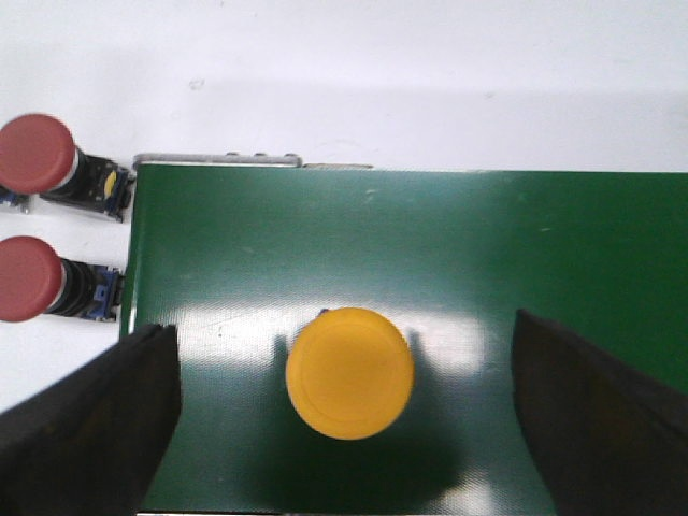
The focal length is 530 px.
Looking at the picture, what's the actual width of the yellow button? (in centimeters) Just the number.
3.7
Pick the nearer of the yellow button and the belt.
yellow button
